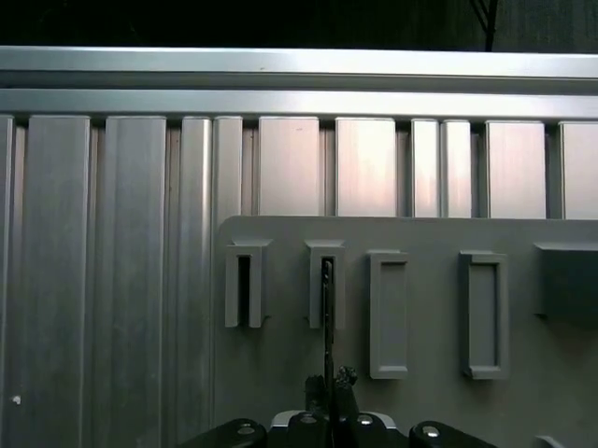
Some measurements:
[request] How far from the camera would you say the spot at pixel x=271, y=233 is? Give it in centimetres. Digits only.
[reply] 18.2
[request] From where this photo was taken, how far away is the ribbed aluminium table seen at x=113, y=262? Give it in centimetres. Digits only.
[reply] 18.6
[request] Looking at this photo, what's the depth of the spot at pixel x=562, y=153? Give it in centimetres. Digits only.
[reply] 19.4
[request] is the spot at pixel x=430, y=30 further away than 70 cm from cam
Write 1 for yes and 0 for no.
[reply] 1
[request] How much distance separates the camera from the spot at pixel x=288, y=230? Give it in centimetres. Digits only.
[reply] 18.3
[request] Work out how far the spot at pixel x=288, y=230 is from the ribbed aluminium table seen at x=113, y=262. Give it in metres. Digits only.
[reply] 0.090
